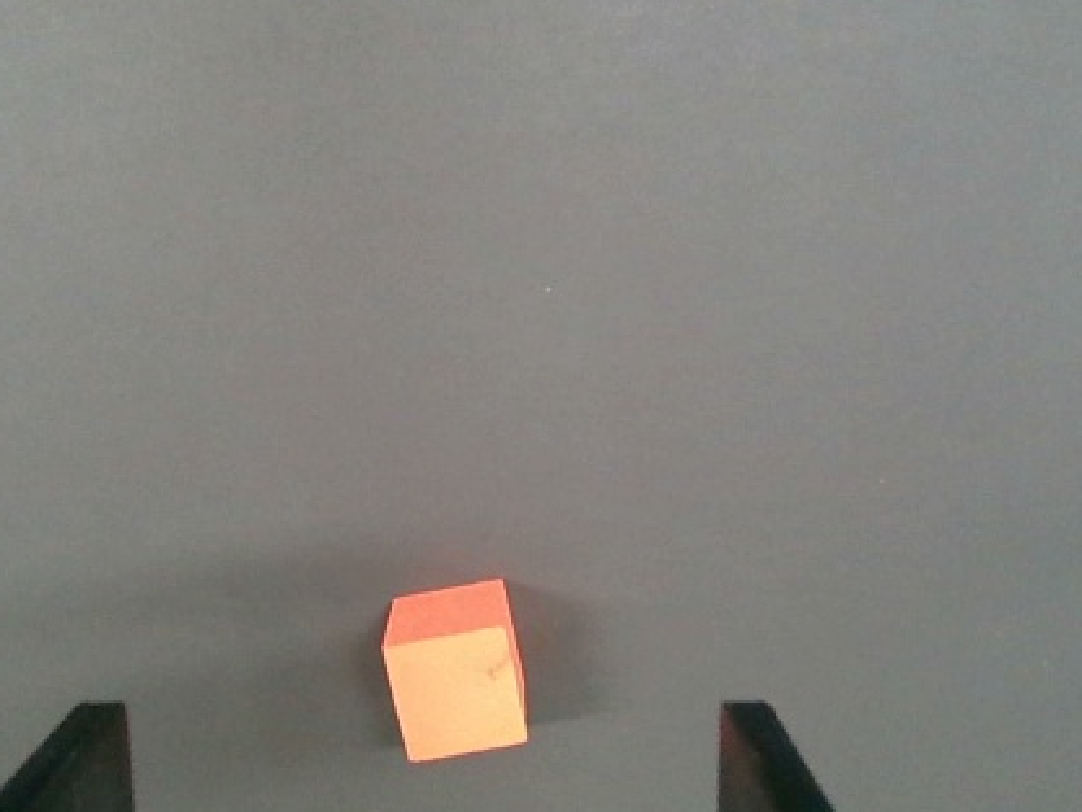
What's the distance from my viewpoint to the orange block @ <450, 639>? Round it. 48 centimetres.
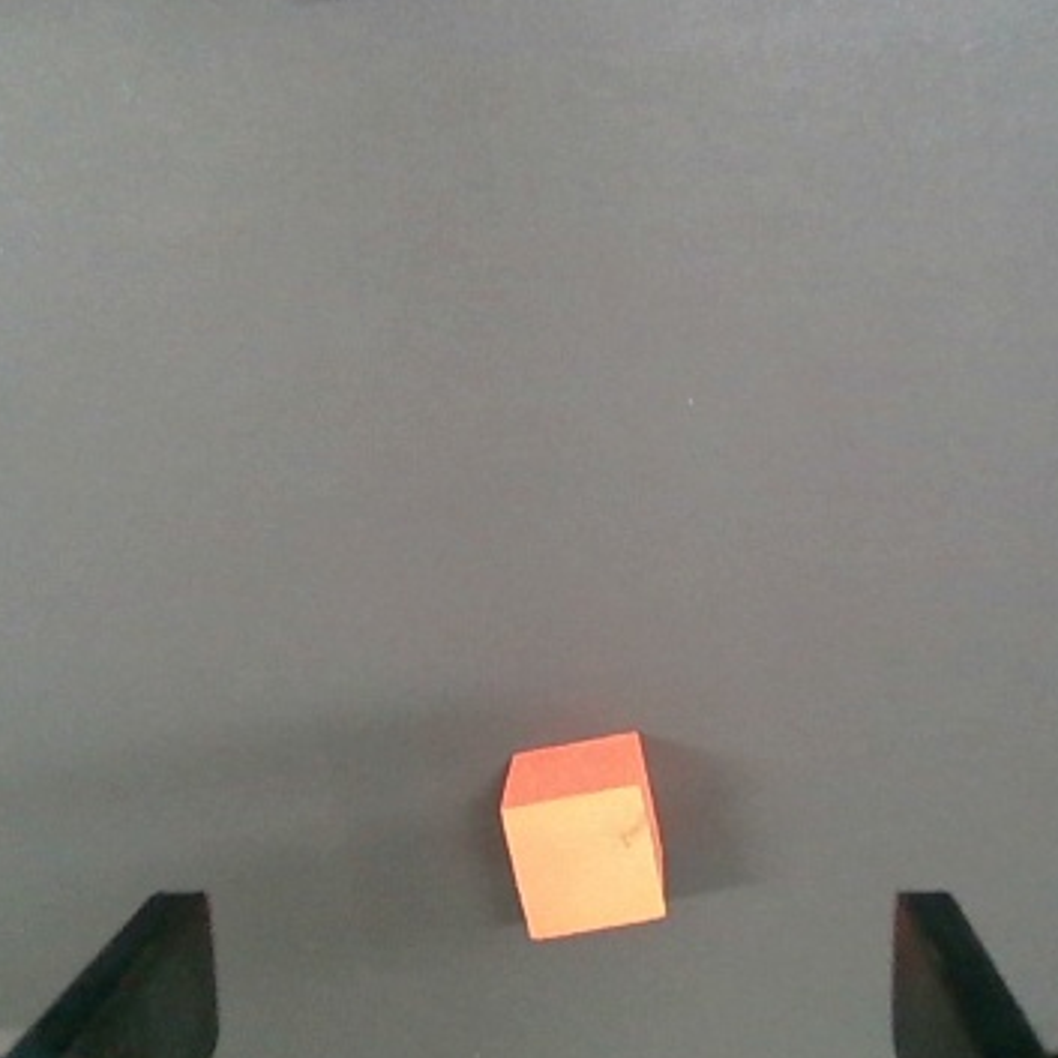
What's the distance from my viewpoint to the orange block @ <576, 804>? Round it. 49 centimetres.
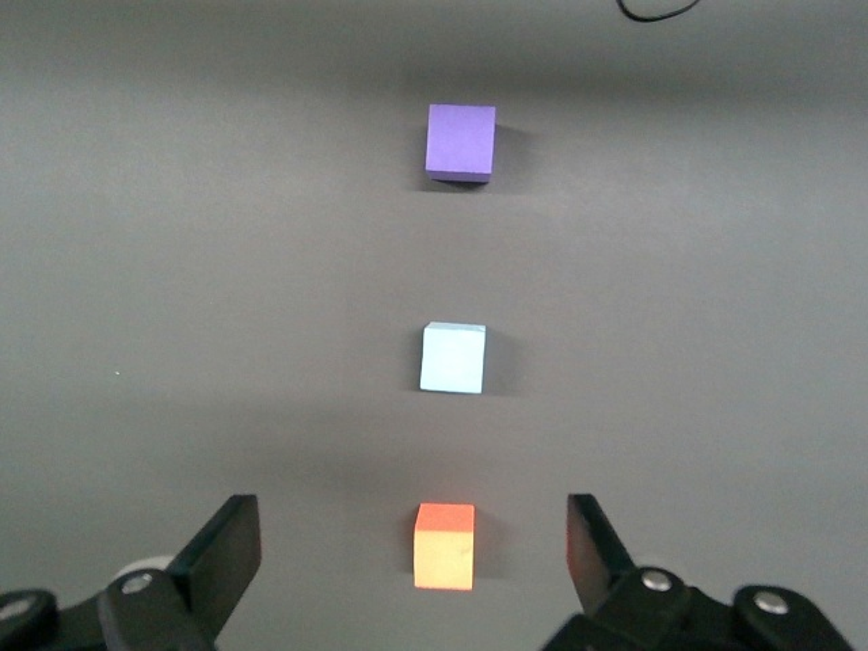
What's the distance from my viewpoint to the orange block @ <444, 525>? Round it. 55 centimetres.
